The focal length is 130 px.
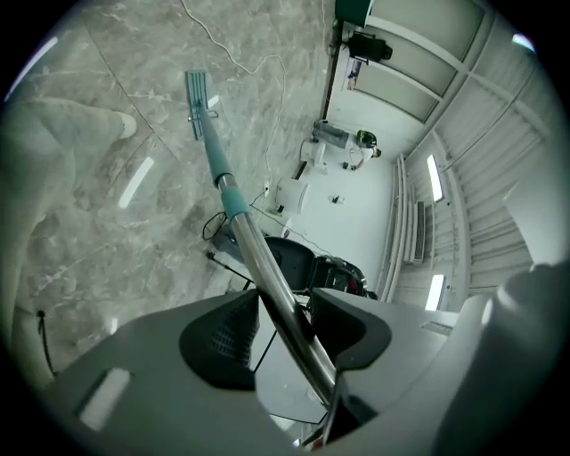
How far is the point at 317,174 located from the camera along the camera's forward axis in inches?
125.79

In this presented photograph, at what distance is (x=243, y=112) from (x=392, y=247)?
11.222 ft

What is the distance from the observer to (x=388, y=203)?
2859mm

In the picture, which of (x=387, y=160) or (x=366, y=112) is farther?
(x=387, y=160)

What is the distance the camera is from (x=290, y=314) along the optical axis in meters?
0.087

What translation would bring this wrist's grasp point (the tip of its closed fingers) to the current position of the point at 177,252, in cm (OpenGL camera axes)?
(-72.8, -11.9, -65.3)

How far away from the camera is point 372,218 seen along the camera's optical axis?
2770 millimetres

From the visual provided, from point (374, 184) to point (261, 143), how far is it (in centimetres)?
317.6

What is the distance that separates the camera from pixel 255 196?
5.133 feet

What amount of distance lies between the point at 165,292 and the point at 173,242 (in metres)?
0.408

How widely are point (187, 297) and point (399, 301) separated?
333.8cm

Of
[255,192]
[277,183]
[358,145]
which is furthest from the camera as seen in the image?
[358,145]

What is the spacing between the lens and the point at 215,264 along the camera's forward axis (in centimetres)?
129.4

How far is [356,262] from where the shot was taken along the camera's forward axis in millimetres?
2522

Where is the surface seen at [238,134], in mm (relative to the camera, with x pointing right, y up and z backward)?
(-337, 675, -846)

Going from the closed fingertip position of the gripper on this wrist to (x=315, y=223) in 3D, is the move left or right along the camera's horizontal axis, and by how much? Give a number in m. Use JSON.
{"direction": "right", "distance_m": 0.656}

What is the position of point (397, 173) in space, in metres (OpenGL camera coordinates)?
(3.247, 1.544, -3.036)

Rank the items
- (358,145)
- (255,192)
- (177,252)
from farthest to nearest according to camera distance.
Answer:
(358,145), (255,192), (177,252)

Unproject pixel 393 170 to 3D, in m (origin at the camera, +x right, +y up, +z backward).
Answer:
(3.192, 1.659, -3.146)

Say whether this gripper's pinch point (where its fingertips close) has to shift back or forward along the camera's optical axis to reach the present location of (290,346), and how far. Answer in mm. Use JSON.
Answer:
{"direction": "back", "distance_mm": 32}

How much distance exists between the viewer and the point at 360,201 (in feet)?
9.537

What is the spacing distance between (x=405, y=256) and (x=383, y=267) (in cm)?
54.2

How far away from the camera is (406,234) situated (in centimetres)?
223.0

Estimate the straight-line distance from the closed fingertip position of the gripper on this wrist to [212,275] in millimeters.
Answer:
1522

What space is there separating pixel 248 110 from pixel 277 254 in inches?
43.04

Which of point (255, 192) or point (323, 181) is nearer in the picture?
point (255, 192)

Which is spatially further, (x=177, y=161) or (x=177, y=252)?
(x=177, y=252)
